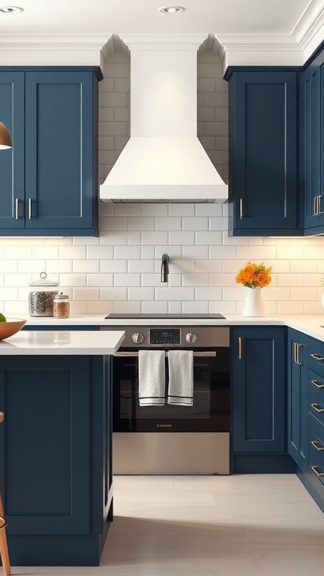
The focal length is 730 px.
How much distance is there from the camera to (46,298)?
15.9 ft

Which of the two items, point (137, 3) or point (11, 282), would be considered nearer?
point (137, 3)

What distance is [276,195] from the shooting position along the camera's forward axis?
483 centimetres

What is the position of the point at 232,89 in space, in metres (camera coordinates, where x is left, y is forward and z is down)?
(-0.47, 4.88, -1.33)

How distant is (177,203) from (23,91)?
129 cm

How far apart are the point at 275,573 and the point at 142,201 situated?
276 cm

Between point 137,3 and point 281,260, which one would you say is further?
point 281,260

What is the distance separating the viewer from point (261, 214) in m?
4.84

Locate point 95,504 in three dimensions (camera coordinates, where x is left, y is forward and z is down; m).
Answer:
(0.28, 3.14, 0.92)

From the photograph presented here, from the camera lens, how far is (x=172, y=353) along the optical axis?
4590mm

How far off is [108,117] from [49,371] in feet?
8.48

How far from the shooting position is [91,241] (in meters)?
5.21

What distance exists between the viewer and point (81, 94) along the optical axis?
15.8 feet

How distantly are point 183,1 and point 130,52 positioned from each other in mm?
832

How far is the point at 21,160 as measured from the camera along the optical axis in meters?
4.81

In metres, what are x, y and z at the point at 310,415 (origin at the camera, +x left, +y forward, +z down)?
(-0.80, 3.95, 0.69)

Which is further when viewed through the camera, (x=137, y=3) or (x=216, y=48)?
(x=216, y=48)

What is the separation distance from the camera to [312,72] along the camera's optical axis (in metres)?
4.49

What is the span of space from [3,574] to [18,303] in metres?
2.42

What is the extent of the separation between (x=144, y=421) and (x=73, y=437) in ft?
5.04

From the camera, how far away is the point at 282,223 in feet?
15.9
